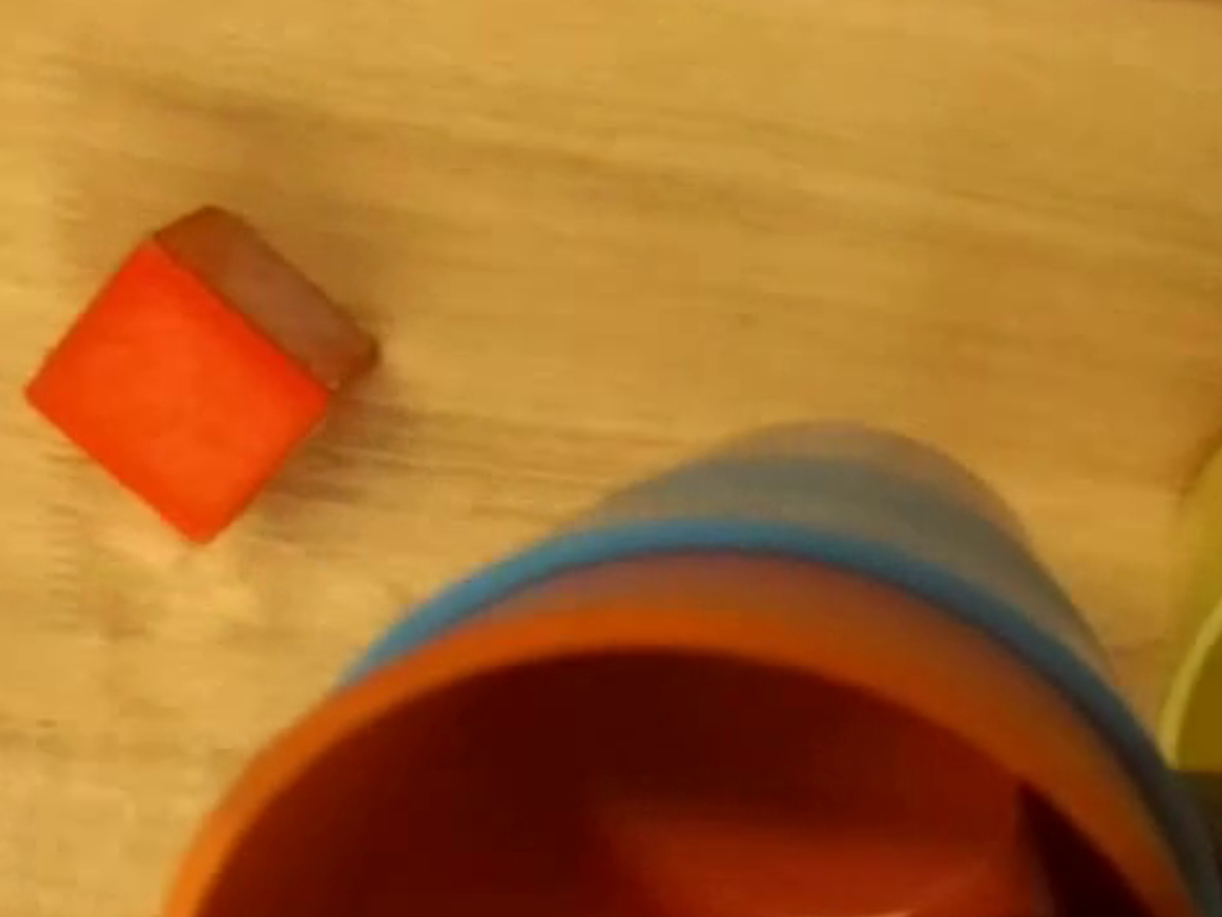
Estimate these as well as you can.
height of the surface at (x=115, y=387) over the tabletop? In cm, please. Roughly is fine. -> 3 cm.
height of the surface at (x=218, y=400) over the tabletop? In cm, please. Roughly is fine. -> 3 cm.
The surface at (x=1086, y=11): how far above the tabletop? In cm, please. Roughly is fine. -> 0 cm.
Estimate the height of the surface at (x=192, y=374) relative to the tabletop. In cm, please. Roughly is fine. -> 3 cm.
